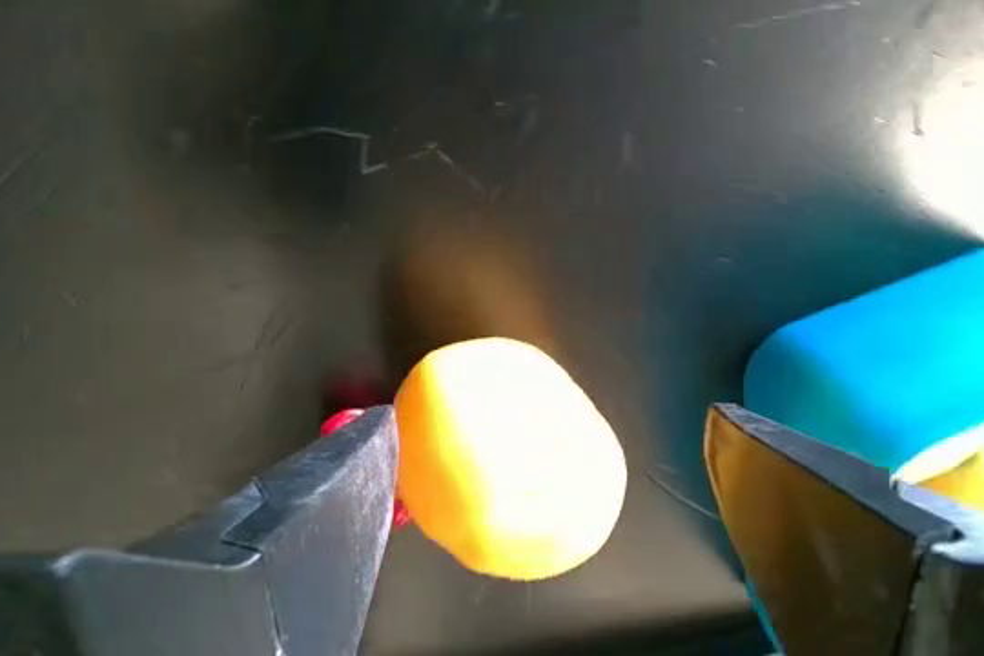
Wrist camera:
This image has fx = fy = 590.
Straight-line range from the fingertips to the yellow lemon located at column 509, row 449: 2.7 cm.
